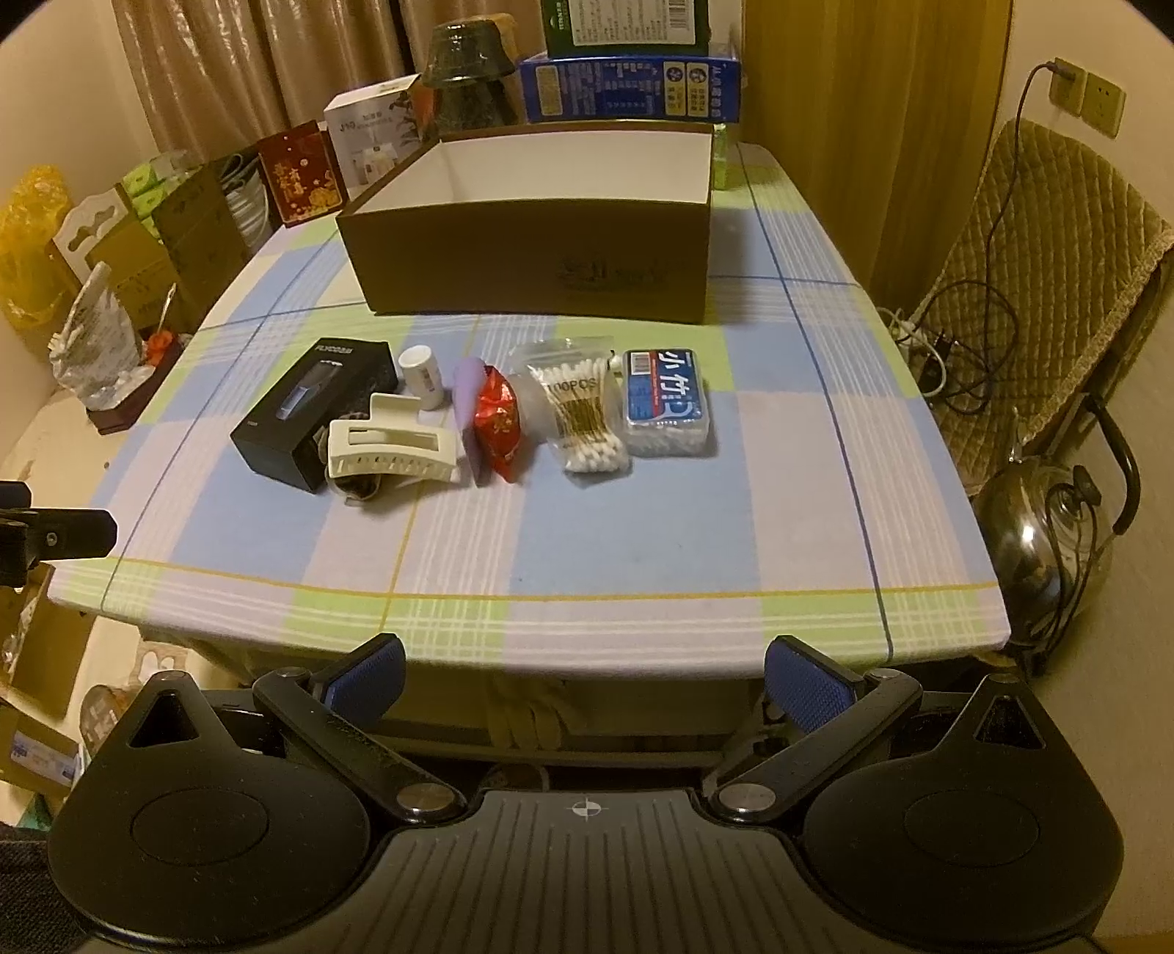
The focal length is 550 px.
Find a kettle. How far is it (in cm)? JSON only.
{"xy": [1049, 521], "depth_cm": 47.3}
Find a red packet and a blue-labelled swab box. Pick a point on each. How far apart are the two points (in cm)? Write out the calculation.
Red packet: at (499, 422), depth ≈ 34.5 cm
Blue-labelled swab box: at (668, 404), depth ≈ 36.0 cm
Offset across the image ≈ 11.1 cm
Depth offset = 36.0 - 34.5 = 1.5 cm
Distance = √(offset across the image² + depth offset²) = √(11.1² + 1.5²) = 11.2 cm
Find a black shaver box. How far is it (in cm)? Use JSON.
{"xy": [312, 410], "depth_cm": 37.0}
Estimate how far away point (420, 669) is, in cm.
30.0
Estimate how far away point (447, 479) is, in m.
0.367
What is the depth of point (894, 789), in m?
0.053
